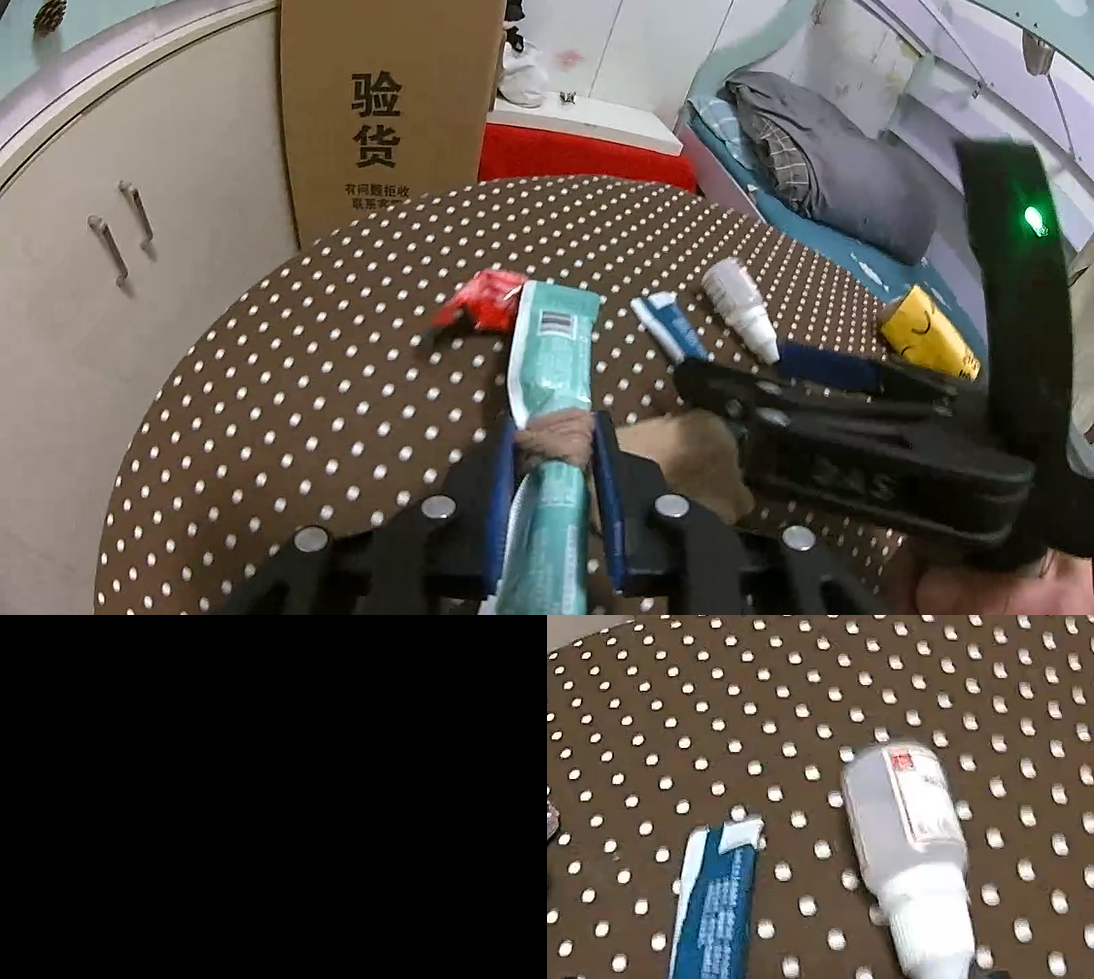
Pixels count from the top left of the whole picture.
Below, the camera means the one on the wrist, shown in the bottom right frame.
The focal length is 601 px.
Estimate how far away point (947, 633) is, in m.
0.19
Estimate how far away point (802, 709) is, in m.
0.18
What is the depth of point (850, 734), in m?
0.17
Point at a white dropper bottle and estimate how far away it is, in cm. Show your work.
Location: (915, 859)
Opposite edges: (868, 891), (967, 867)
Size in pixels = sqrt((967 - 868)**2 + (891 - 867)**2) = 102 px
Physical size ~ 2.2 cm
Distance from the camera = focal length * physical size / size in pixels = 601 * 2.2 / 102 = 13.0 cm
